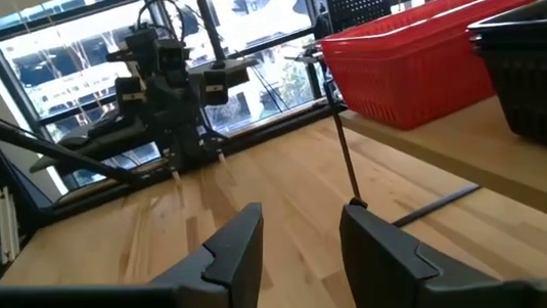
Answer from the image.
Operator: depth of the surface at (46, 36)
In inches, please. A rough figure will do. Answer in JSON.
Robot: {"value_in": 117}
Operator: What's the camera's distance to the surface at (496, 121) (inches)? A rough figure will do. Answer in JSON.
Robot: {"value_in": 8}
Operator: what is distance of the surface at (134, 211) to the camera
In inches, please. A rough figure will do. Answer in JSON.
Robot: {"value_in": 25}
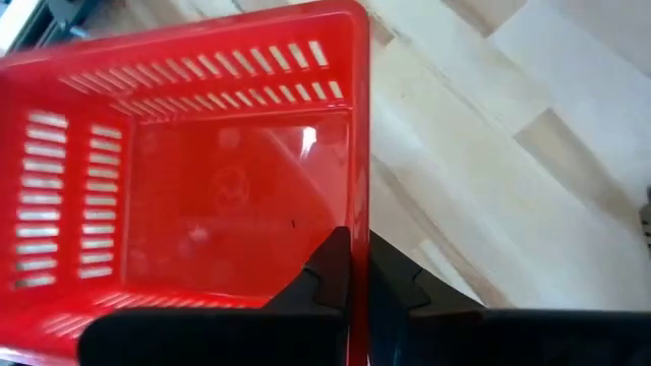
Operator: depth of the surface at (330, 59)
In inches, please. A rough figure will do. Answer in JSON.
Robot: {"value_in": 5}
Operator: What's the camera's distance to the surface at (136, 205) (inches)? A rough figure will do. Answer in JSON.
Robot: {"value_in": 8}
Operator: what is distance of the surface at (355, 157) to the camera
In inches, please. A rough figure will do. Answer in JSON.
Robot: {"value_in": 4}
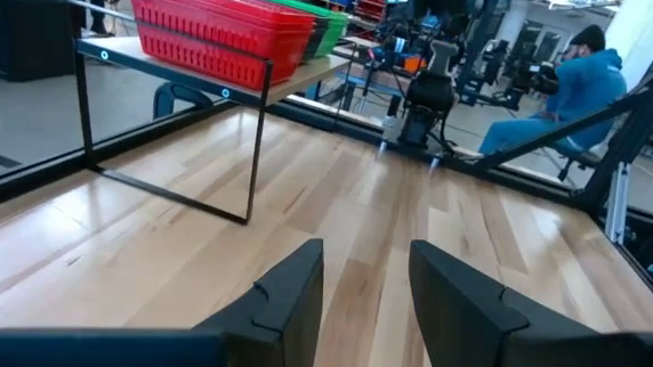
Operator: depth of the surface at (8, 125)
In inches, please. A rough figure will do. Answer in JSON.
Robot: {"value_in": 80}
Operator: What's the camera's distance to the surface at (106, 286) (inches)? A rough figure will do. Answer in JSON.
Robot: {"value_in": 12}
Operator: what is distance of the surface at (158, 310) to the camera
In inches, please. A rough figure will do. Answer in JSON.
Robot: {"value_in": 11}
